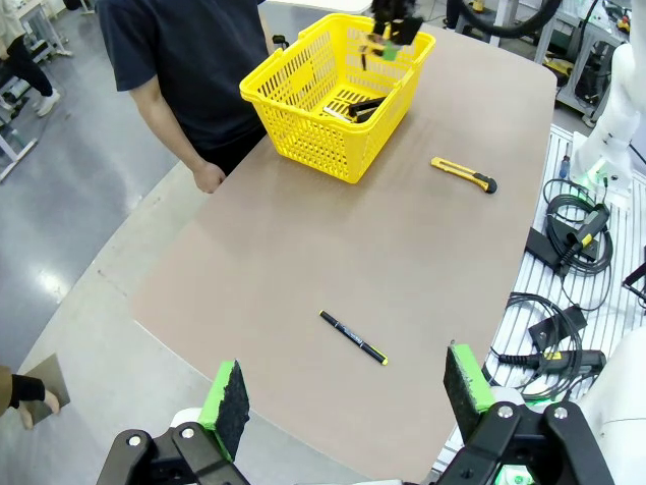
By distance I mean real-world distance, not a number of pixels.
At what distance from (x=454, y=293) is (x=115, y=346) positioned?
150.9cm

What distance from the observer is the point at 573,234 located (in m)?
0.762

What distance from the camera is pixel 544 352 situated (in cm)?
63.9

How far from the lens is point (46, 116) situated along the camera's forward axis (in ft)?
8.200

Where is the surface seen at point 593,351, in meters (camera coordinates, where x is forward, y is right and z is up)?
(0.611, 0.578, -0.228)

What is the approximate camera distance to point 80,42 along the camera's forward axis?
323.9 centimetres

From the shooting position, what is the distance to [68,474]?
1.142 m

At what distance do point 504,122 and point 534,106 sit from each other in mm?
148

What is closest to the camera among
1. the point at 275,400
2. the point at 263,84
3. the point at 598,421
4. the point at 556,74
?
the point at 598,421

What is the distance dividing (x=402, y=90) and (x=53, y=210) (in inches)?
90.67

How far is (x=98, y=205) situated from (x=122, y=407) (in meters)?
1.210

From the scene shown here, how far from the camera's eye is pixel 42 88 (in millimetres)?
2313

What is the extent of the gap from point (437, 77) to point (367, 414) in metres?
0.823

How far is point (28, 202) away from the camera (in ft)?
6.561

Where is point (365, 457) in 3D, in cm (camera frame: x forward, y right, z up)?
(47.3, 6.3, -31.4)

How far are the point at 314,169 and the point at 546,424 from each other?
694 millimetres

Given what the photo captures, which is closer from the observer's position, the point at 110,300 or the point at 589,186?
the point at 589,186

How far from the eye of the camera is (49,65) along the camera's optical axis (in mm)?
3075

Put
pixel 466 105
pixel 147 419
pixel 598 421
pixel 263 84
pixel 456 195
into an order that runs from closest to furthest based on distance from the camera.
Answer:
pixel 598 421 → pixel 263 84 → pixel 456 195 → pixel 466 105 → pixel 147 419

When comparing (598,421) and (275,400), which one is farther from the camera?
(275,400)

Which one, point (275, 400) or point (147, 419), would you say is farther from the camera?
point (147, 419)

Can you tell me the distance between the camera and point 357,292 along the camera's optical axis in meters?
0.606

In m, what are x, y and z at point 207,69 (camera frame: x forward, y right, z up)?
(0.757, -0.266, 0.398)
